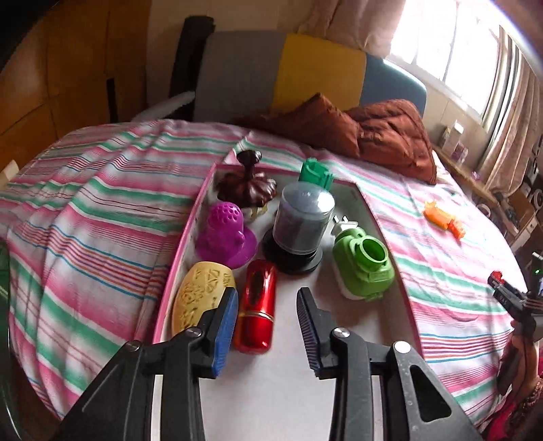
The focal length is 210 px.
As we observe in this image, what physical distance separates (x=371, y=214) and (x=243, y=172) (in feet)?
0.485

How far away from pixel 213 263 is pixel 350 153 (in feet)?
1.185

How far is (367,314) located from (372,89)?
3.203 ft

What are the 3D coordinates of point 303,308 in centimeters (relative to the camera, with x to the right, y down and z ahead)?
(1.9, 3.6, 10.0)

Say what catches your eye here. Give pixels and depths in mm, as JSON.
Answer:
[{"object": "purple perforated toy", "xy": [225, 234], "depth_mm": 165}, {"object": "red glossy cylinder", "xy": [256, 305], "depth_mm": 134}]

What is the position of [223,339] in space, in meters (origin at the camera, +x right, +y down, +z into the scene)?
(-0.019, 0.044, 0.081)

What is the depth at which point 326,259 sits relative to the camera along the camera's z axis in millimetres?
198

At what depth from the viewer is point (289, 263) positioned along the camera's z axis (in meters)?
0.176

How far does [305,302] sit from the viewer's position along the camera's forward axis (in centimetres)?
10.2

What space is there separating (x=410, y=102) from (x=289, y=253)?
77.9cm

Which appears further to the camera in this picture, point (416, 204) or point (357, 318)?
point (416, 204)

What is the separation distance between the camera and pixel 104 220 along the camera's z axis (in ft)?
0.648

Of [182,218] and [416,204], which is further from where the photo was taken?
[416,204]

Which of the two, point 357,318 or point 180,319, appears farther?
point 357,318

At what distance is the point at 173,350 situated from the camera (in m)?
0.063

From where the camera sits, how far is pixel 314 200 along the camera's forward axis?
0.150 m

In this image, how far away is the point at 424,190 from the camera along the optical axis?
1.251 feet

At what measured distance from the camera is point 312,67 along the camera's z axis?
664 millimetres
